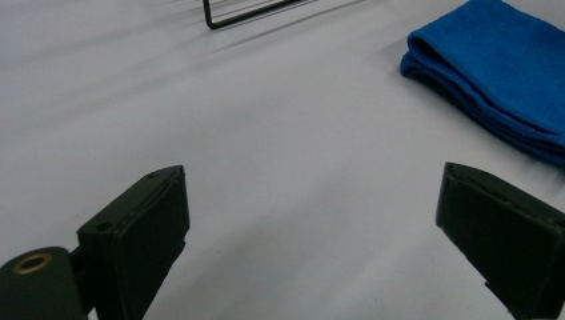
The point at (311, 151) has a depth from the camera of 168 millimetres.
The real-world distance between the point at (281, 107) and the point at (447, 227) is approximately 123 millimetres.
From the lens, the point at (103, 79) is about 184 millimetres away.
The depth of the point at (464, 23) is 235 millimetres.
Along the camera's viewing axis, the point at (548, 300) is 62 millimetres out.
